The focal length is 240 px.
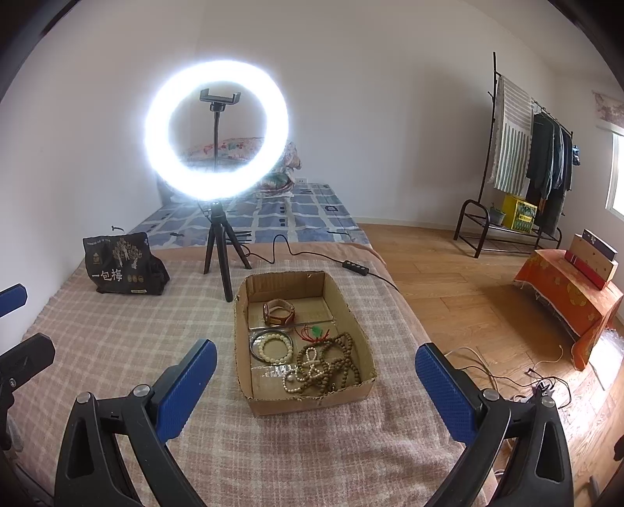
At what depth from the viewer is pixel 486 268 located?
1.37 m

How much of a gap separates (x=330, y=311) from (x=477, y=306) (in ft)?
3.23

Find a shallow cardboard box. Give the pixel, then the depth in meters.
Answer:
[308,402], 0.253 meters

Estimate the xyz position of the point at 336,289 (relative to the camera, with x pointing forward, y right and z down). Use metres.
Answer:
(0.427, 0.040, 0.034)

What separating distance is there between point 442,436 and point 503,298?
1244 millimetres

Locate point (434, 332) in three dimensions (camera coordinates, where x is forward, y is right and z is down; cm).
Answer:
(86.9, 49.1, 25.0)

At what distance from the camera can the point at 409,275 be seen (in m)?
1.24

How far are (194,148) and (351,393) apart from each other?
1.30 meters

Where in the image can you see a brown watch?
[278, 312]

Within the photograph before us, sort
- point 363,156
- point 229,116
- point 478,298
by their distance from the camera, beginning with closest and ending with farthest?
point 478,298 → point 229,116 → point 363,156

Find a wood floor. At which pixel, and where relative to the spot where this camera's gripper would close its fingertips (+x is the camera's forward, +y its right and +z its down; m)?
(468,293), offset (0.984, 0.844, 0.084)

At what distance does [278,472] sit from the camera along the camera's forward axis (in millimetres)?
206

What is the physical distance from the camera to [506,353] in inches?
28.87

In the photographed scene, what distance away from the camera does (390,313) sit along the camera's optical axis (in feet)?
1.51

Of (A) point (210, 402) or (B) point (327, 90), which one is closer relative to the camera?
(A) point (210, 402)

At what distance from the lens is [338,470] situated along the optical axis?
209mm

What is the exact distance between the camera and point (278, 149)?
0.39m

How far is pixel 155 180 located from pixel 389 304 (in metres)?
1.26

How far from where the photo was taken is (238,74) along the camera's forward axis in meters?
0.28

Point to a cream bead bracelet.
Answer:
(276, 346)

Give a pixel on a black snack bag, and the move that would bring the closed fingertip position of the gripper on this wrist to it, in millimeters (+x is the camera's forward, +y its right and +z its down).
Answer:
(123, 267), offset (301, -445, -44)

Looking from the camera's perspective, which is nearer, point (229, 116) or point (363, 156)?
point (229, 116)

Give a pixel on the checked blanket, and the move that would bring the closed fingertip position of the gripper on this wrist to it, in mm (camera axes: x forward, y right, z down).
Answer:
(117, 343), offset (199, -375, 102)
